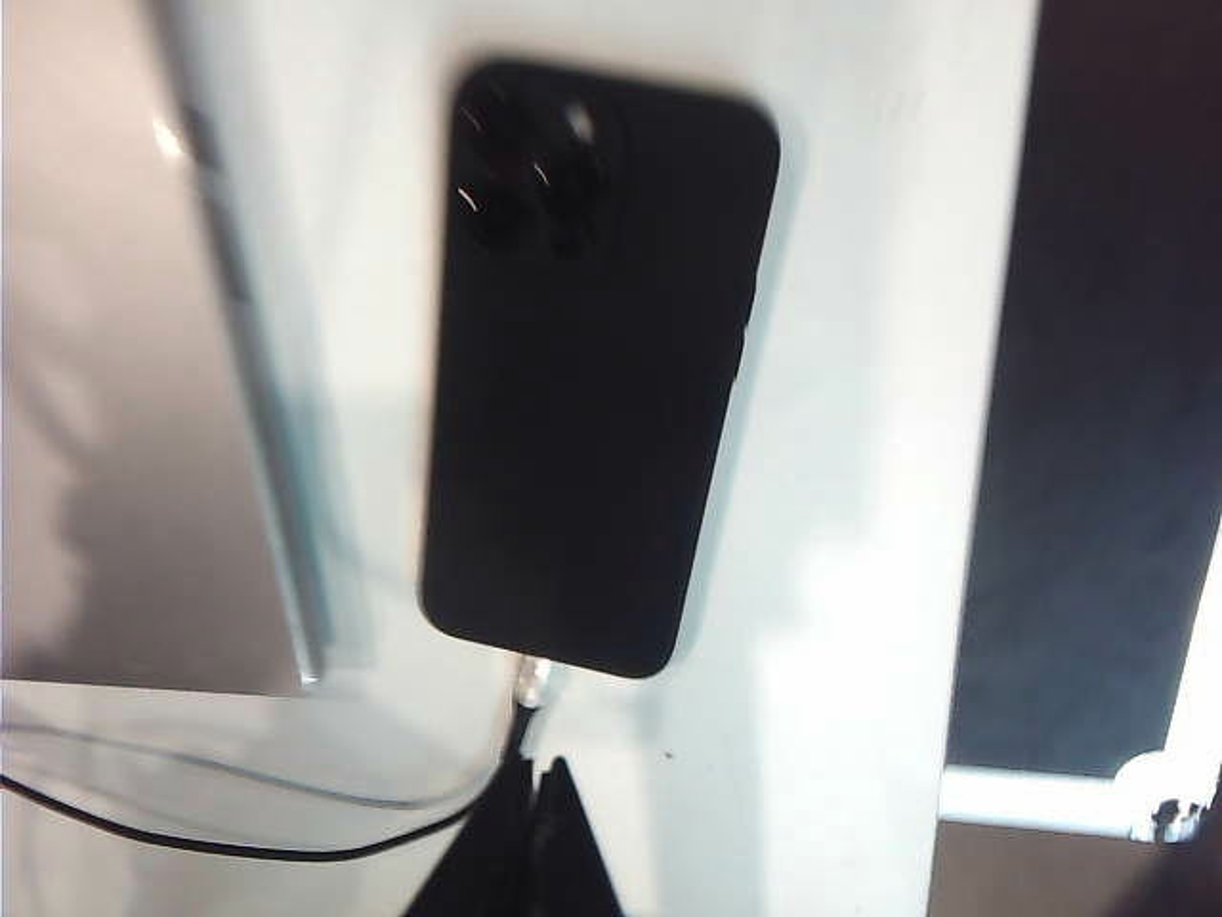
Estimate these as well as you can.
Length of the big black phone @ 608,205? Use inches. No need to be exact.
6 in
Tell me the width of the big black phone @ 608,205 in the real world. Use inches. No need to be exact.
3 in
